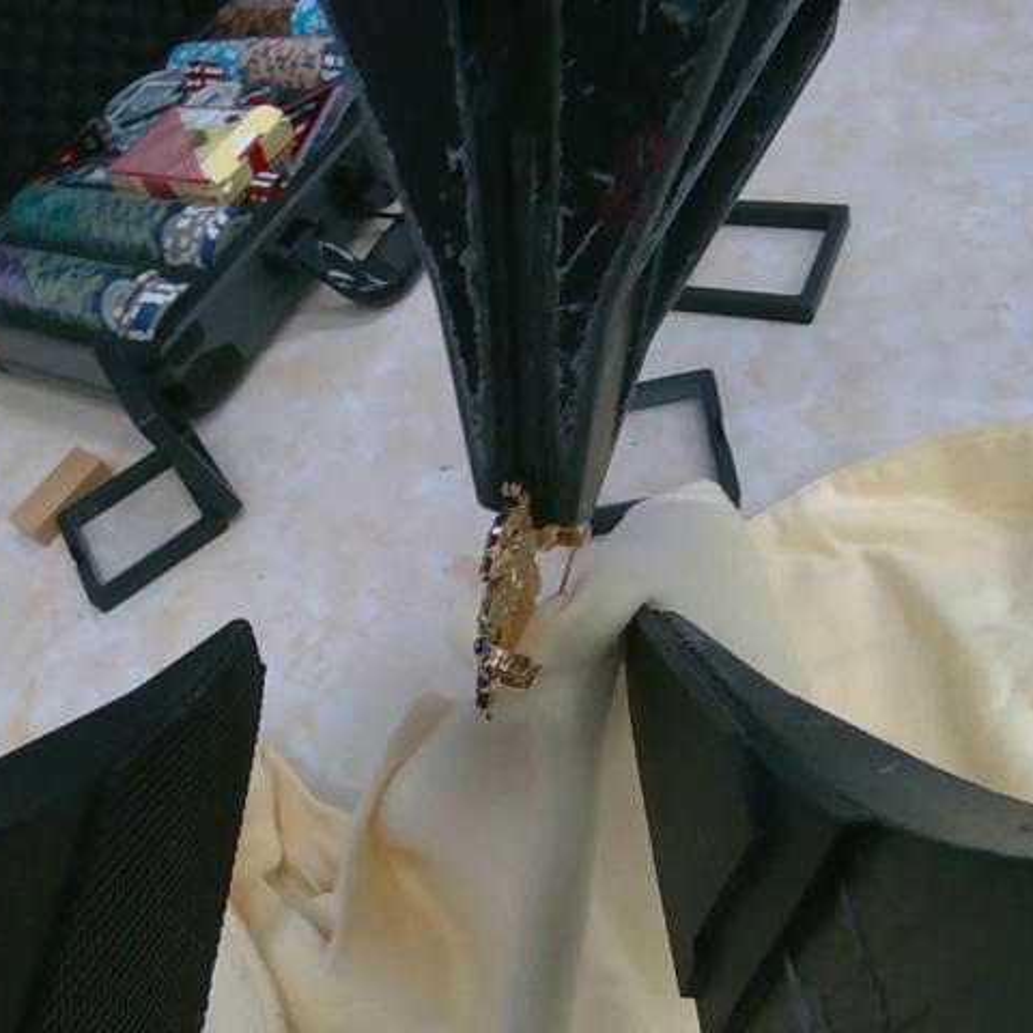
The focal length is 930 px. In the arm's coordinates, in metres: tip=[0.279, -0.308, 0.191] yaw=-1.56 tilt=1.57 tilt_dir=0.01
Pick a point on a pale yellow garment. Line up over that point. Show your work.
Pale yellow garment: at (986, 592)
Spot straight below the gripper: (648, 940)
Gap right in the image: about 0.124 m
Gap up in the image: about 0.094 m
Image right, in the arm's axes = (cos(yaw), sin(yaw)) = (cos(-1.56), sin(-1.56)) = (0.011, -1.000)
Image up, in the arm's axes = (-sin(yaw), cos(yaw)) = (1.000, 0.011)
Move = gap right * image right + gap up * image up = 0.124 * (0.011, -1.000) + 0.094 * (1.000, 0.011) = (0.095, -0.123) m
Goal = tip + move = (0.279, -0.308) + (0.095, -0.123) = (0.374, -0.431) m
Length of the move = sqrt(0.095^2 + (-0.123)^2) = 0.155 m
Lined up before moving (within 0.02 m)? 0.155 >= 0.02, so no
